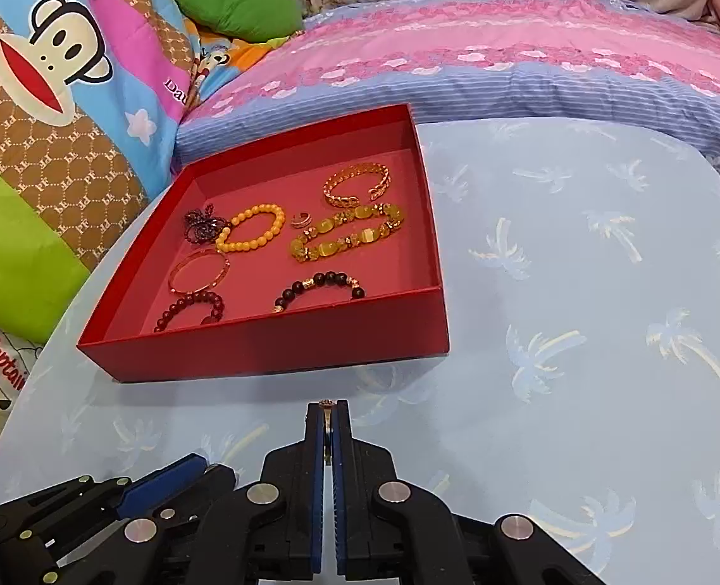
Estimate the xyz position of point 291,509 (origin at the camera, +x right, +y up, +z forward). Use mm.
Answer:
(-14, -45, 72)

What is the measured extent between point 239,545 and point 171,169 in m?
0.598

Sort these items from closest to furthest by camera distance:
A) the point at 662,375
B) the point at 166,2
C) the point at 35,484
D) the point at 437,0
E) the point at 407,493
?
1. the point at 407,493
2. the point at 662,375
3. the point at 35,484
4. the point at 166,2
5. the point at 437,0

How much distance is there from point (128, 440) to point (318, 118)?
42.1 centimetres

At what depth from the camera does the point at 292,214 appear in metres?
0.336

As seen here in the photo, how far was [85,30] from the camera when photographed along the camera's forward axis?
0.359 meters

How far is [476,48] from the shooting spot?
47.0cm

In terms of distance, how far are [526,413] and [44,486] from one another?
33.6 cm

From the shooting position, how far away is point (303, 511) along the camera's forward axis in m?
0.072

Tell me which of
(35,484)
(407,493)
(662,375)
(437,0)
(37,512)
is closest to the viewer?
(407,493)

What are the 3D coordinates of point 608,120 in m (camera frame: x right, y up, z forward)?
(0.286, 0.199, 0.351)

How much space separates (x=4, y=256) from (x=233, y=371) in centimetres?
33.0

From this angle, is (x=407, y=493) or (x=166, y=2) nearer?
(x=407, y=493)

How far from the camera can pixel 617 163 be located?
276 mm

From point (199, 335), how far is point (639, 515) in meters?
0.236

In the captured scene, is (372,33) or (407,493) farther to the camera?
(372,33)

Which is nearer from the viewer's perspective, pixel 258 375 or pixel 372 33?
pixel 258 375

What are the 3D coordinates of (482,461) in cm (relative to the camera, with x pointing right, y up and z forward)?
(5.7, -7.6, 16.1)

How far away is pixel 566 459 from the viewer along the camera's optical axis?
0.149 meters

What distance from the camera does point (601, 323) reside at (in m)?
0.188

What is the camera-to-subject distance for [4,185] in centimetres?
29.8

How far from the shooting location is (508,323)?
20.6 cm

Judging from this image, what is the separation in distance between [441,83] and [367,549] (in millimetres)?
458
